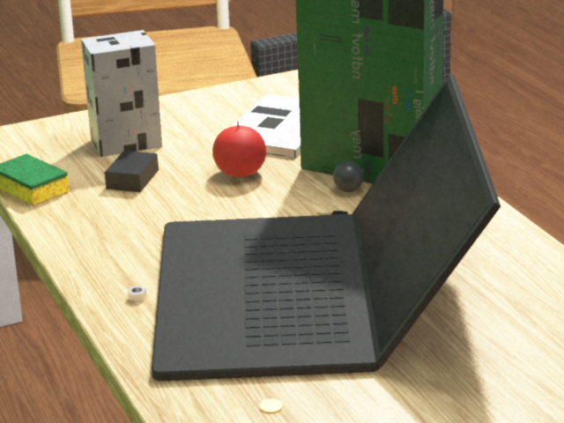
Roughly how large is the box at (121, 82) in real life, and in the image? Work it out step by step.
Actual span ≈ 16.0 cm
Opposite edges: (117, 34), (128, 150)
Span in the image = √((128 - 117)² + (150 - 34)²) = 117 px
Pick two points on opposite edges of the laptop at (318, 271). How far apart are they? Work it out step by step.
Actual span ≈ 40.3 cm
Opposite edges: (153, 359), (492, 180)
Span in the image = √((492 - 153)² + (359 - 180)²) = 383 px
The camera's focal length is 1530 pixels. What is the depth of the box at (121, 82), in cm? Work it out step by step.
Depth = focal length × actual span / span in the image = 1530 × 16.0 / 117 = 209.2 cm
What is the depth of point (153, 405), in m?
1.564
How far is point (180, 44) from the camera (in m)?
3.667
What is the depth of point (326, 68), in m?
1.982
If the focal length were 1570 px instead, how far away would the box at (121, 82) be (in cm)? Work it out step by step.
Depth = focal length × actual span / span in the image = 1570 × 16.0 / 117 = 214.7 cm
